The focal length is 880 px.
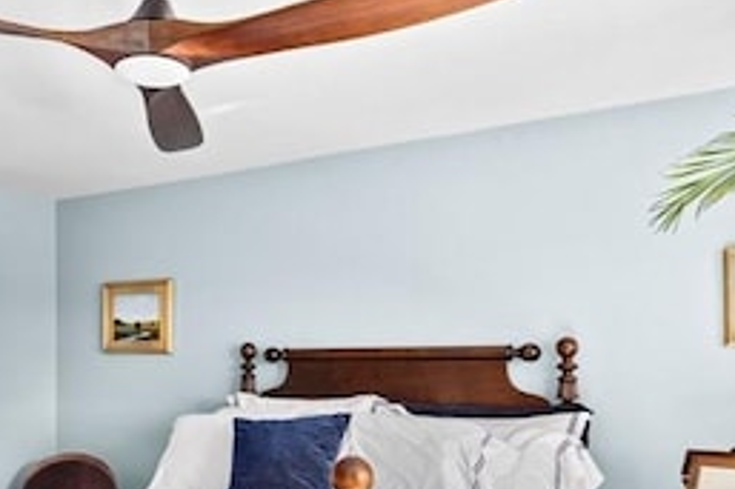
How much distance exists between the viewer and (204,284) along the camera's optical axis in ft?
15.7

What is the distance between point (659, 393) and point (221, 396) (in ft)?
6.91

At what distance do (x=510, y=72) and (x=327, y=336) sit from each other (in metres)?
1.58

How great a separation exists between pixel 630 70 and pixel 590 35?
441 millimetres

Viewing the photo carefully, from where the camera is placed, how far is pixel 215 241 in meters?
4.82

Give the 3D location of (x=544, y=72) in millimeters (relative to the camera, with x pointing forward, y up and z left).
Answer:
(3516, 595, -593)

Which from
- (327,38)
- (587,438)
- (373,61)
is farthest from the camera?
(587,438)

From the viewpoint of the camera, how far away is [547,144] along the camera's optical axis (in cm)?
413

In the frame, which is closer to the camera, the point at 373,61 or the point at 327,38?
the point at 327,38

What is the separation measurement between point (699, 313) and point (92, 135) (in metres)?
2.60

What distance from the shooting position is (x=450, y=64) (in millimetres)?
3339

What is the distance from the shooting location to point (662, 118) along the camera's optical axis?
396 cm

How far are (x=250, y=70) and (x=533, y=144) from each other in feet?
4.76

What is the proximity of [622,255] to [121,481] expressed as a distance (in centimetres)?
291

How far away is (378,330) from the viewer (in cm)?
433

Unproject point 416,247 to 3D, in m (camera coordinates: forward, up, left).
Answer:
(4.32, -0.03, -0.20)

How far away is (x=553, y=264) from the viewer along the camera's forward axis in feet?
13.3

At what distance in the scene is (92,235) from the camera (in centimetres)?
518

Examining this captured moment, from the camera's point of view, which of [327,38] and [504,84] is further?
[504,84]

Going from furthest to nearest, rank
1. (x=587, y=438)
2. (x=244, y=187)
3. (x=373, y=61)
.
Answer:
(x=244, y=187) → (x=587, y=438) → (x=373, y=61)

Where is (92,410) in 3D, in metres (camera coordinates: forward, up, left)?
(5.04, -0.99, 1.64)

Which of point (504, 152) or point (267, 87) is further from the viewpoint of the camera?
point (504, 152)

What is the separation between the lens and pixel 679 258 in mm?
3855
